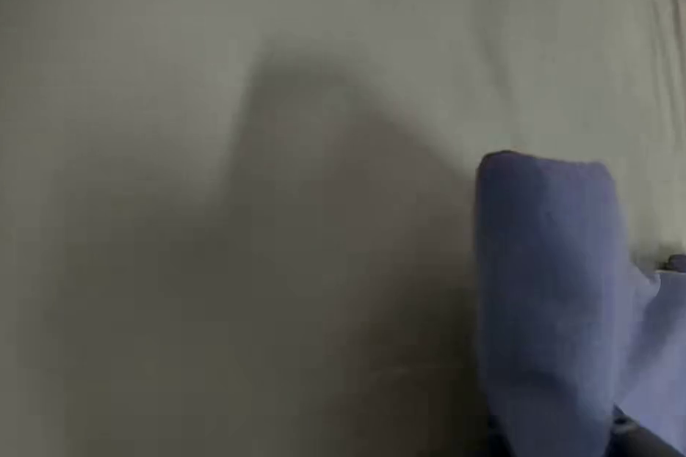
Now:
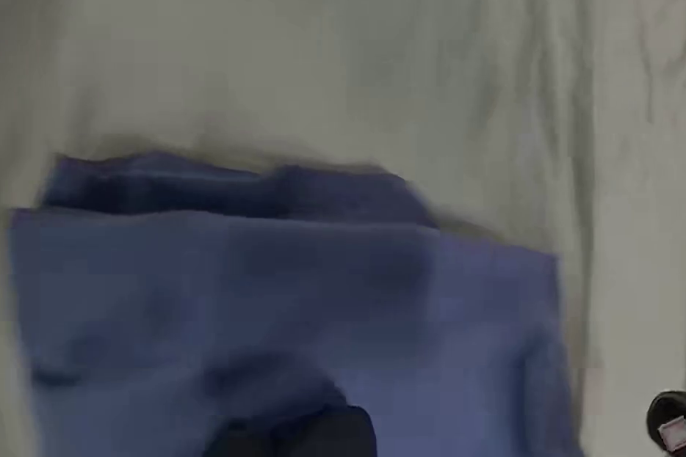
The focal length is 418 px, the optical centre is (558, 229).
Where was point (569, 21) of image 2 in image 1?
[681, 135]
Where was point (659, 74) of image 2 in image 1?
out of view
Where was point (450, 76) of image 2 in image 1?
[651, 174]
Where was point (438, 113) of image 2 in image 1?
[649, 199]
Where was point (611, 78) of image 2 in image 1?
out of view
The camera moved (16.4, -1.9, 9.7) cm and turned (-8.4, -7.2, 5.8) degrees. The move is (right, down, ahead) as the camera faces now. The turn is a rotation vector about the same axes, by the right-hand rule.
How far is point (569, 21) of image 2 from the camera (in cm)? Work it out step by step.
Same point in image 1: (681, 135)
Lens distortion: too large to triangulate
Depth: about 29.9 cm
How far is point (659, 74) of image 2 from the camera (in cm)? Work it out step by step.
Same point in image 1: out of view, so can't triangulate
Depth: about 41.9 cm
